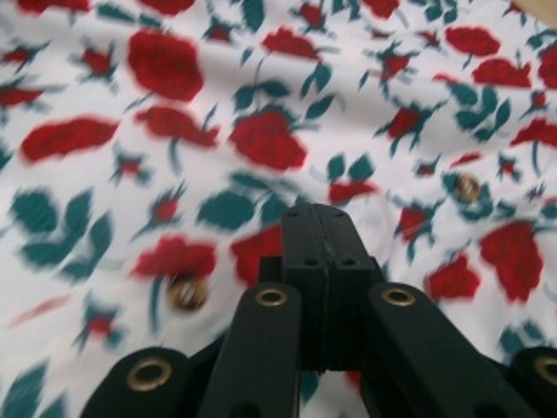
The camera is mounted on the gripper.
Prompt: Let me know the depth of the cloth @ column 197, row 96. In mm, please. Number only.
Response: 165

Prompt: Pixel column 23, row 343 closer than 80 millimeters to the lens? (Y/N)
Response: N.

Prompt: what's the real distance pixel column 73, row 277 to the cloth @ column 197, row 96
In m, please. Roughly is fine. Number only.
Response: 0.09

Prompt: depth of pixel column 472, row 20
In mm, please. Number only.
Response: 242

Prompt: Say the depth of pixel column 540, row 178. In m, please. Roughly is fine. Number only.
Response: 0.19

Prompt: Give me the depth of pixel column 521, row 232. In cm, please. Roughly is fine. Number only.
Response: 16

